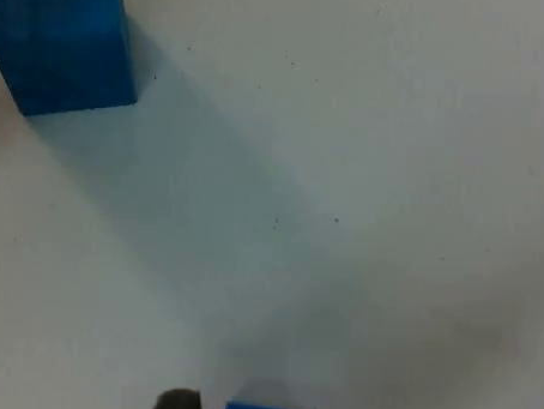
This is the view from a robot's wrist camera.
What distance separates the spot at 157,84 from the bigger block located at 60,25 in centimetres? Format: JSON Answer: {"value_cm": 5.6}
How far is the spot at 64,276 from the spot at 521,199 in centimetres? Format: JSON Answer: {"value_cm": 18.9}
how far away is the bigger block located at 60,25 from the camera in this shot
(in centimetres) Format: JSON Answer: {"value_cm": 28.0}
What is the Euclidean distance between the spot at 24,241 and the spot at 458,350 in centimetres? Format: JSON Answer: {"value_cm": 17.5}
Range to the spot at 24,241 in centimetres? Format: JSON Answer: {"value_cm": 28.9}
